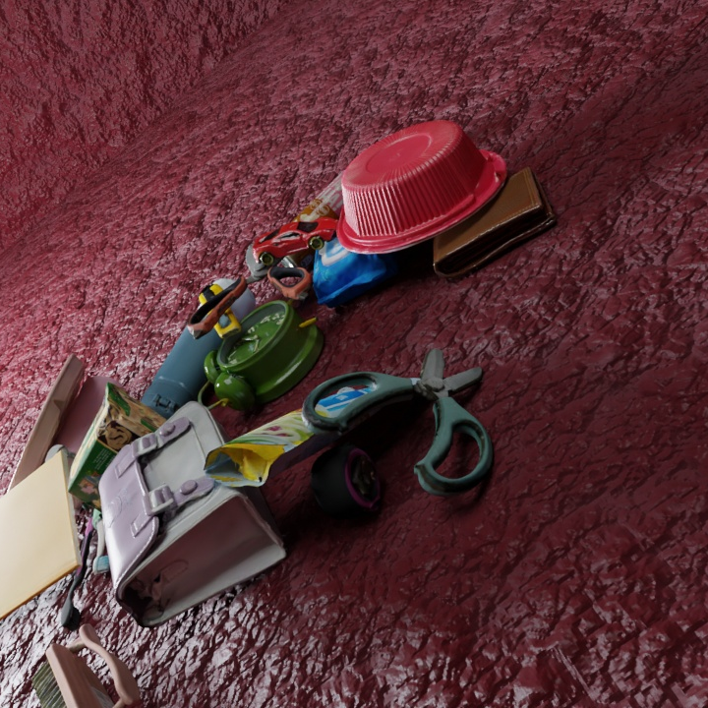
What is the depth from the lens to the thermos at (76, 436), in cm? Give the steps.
Edge pixels: (115, 382), (70, 485)
True span parallel to the image plane ≈ 14.2 cm
Apparent span = √((115 − 70)² + (485 − 382)²) = 112 px
Focal length ≈ 900 px
Depth = focal length × true span / apparent span = 900 × 14.2 / 112 = 114.1 cm
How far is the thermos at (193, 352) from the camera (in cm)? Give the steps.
Edge pixels: (235, 280), (153, 409)
True span parallel to the image plane ≈ 18.7 cm
Apparent span = √((235 − 153)² + (409 − 280)²) = 153 px
Depth = focal length × true span / apparent span = 900 × 18.7 / 153 = 110.0 cm
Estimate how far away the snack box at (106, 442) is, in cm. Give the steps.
Edge pixels: (137, 400), (72, 494)
True span parallel to the image plane ≈ 12.3 cm
Apparent span = √((137 − 72)² + (494 − 400)²) = 114 px
Depth = focal length × true span / apparent span = 900 × 12.3 / 114 = 97.1 cm
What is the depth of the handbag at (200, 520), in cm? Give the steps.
Edge pixels: (126, 445), (216, 595)
True span parallel to the image plane ≈ 15.9 cm
Apparent span = √((216 − 126)² + (595 − 445)²) = 175 px
Depth = focal length × true span / apparent span = 900 × 15.9 / 175 = 81.8 cm
